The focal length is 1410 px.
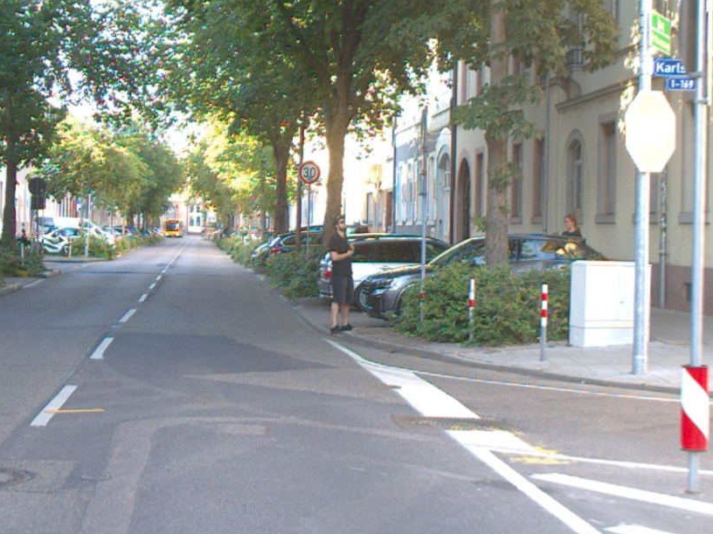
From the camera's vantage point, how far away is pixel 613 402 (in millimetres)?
14138

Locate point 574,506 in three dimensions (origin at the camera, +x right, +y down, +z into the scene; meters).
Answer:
(1.27, 1.34, 8.49)

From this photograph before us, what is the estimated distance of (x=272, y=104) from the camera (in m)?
42.2

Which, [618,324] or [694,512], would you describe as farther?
[618,324]

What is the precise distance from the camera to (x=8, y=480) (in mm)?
8557

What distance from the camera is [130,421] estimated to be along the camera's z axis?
455 inches

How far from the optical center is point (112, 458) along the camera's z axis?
9531 mm

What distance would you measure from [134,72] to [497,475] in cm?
3573

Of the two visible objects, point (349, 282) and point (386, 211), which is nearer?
point (349, 282)

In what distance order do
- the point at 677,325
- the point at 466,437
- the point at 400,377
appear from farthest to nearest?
1. the point at 677,325
2. the point at 400,377
3. the point at 466,437

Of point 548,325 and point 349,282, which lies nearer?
point 548,325

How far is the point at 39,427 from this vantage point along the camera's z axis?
1098 centimetres

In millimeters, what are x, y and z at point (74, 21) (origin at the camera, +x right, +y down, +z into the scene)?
(-8124, -6766, 40059)

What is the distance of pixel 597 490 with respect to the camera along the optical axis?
894cm

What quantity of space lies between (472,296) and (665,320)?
5043 millimetres

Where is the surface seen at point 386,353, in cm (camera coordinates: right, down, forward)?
(40, 115, 1969)

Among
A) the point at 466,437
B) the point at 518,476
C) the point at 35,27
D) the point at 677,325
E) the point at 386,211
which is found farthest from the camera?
the point at 386,211

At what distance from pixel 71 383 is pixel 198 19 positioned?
60.2ft

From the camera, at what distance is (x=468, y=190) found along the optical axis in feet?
149

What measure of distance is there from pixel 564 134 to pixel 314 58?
680 cm

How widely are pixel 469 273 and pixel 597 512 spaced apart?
12.6 meters

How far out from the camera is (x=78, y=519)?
7.34 m

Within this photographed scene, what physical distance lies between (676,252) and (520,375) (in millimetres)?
9973
